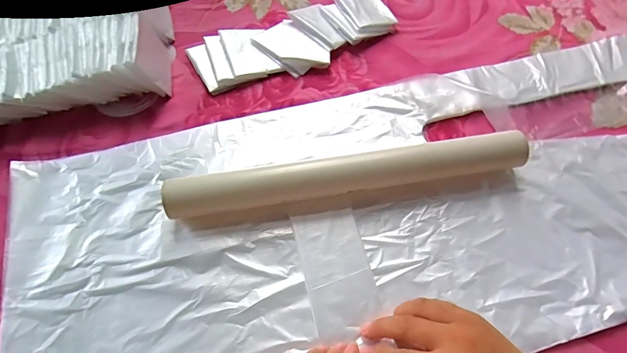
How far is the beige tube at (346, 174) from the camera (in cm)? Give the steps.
Opposite edges: (162, 200), (529, 148)
Actual size: about 36.8 cm
Size in pixels = sqrt((529 - 162)^2 + (200 - 148)^2) = 371 px
Focal length: about 350 px
Depth = focal length * actual size / size in pixels = 350 * 36.8 / 371 = 34.7 cm
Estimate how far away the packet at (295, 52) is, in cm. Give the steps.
Opposite edges: (251, 38), (329, 63)
Actual size: about 10.8 cm
Size in pixels = sqrt((329 - 251)^2 + (63 - 38)^2) = 82 px
Depth = focal length * actual size / size in pixels = 350 * 10.8 / 82 = 46.1 cm
